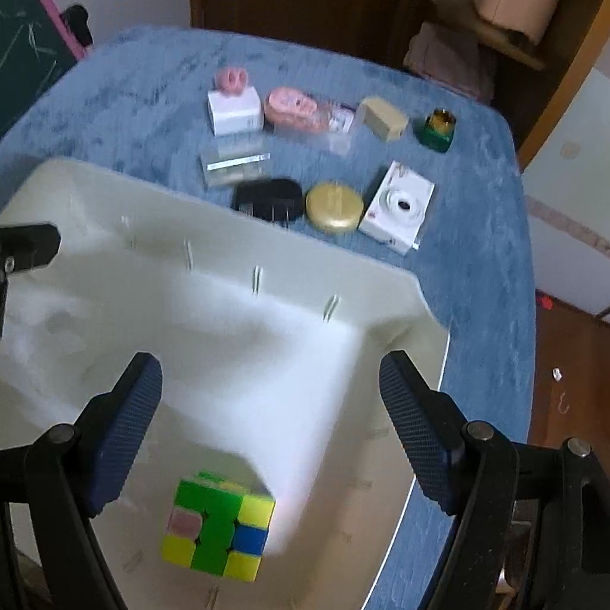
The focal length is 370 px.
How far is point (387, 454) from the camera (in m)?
0.194
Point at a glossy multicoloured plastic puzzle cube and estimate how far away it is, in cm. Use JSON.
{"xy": [219, 528], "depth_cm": 15.9}
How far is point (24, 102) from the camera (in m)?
0.510
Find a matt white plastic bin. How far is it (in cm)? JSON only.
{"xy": [392, 310], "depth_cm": 24.3}
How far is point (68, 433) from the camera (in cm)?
7.0
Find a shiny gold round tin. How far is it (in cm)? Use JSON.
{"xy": [334, 207], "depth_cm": 31.8}
